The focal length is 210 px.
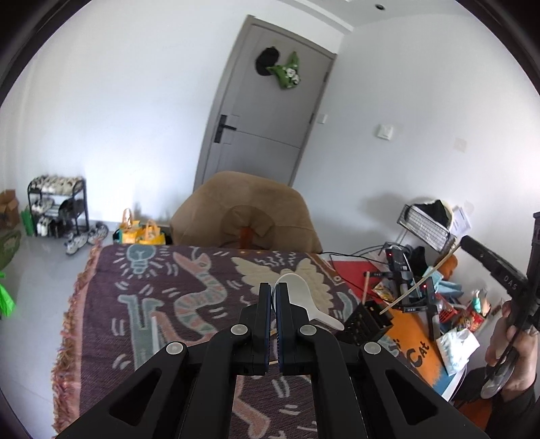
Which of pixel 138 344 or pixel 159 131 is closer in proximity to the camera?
pixel 138 344

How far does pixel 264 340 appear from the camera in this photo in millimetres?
76

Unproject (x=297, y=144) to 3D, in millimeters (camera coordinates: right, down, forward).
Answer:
(227, -799, 1707)

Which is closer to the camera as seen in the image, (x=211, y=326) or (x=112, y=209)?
(x=211, y=326)

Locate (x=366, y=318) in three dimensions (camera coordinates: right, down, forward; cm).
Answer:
(17.1, 15.1, 32.8)

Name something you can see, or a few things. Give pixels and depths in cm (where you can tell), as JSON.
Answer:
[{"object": "white spoon", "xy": [305, 301]}, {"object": "rug", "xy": [142, 304], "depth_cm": 32.7}, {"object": "black utensil holder", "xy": [366, 321], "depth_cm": 32.6}]

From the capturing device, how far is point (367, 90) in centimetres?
105.6

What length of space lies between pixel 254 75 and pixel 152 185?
1.184m

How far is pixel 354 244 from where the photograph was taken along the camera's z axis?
46.24 inches

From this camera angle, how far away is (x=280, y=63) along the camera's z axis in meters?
1.220

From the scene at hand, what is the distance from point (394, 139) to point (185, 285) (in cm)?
118.4

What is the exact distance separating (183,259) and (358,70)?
5.503ft

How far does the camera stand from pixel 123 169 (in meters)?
1.275

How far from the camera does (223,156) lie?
1546 mm

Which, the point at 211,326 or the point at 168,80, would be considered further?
the point at 168,80

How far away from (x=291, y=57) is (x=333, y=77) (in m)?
0.407

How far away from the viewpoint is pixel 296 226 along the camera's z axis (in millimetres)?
763

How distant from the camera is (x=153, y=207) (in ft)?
5.098
